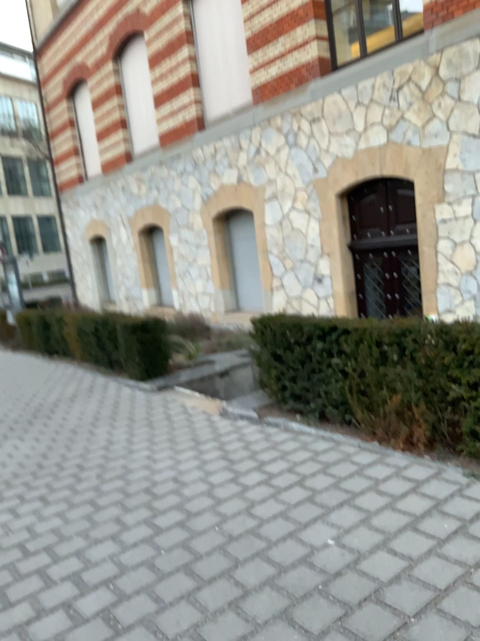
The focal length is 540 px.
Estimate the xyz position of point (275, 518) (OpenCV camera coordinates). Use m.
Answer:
(0.19, 1.06, 2.77)

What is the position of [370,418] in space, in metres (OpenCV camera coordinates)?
(0.91, 0.73, 3.74)

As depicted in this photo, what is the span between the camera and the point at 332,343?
3.95 meters

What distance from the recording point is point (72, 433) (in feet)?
14.9

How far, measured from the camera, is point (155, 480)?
351 centimetres

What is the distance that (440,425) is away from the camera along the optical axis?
3.29 meters

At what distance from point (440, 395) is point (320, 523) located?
1172 millimetres

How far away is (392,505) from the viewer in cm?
269

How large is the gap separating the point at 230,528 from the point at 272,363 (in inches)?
77.4

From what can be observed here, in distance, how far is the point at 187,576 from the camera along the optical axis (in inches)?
95.2

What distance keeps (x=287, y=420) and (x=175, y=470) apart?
3.77 ft

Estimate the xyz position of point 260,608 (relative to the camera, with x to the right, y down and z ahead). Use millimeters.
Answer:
(81, 1124, 2047)

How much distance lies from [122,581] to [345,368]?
2105mm

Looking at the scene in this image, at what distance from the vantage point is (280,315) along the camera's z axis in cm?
448

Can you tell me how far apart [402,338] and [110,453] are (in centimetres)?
230

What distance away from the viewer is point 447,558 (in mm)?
2248

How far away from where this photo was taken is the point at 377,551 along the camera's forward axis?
7.75 feet
